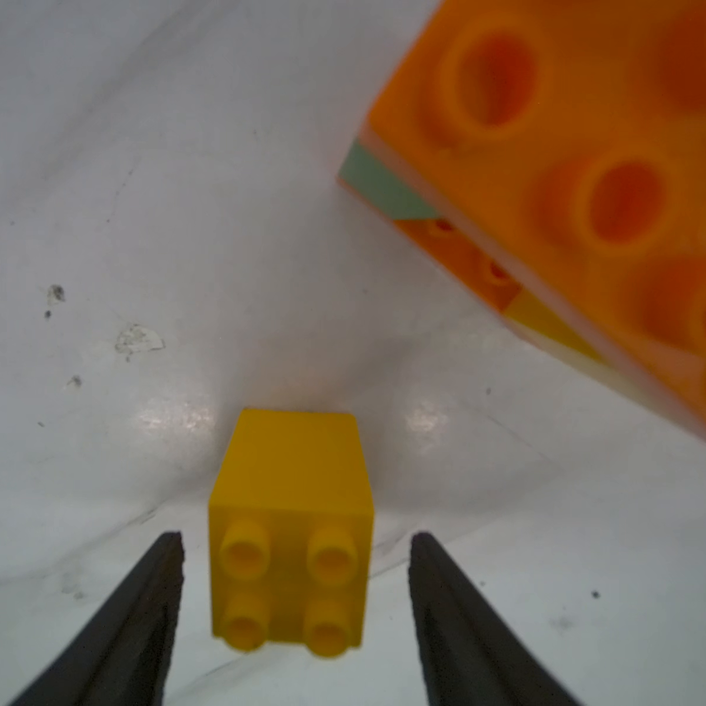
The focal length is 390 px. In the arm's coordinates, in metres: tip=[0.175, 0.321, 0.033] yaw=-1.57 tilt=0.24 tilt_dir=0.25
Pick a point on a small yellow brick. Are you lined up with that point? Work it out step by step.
Small yellow brick: pixel (290, 532)
Where the gripper would land: (297, 563)
Error right in the picture: about 0.000 m
Error up in the picture: about 0.022 m
Picture right, in the arm's axes = (cos(yaw), sin(yaw)) = (cos(-1.57), sin(-1.57)) = (0.001, -1.000)
Picture up, in the arm's axes = (-sin(yaw), cos(yaw)) = (1.000, 0.001)
Move = error right * picture right + error up * picture up = 0.000 * (0.001, -1.000) + 0.022 * (1.000, 0.001) = (0.022, 0.000) m
New position = tip + move = (0.175, 0.321) + (0.022, 0.000) = (0.197, 0.321) m
Length of the move = sqrt(0.022^2 + 0.000^2) = 0.022 m
Lined up (within 0.02 m)? 0.022 >= 0.02, so no
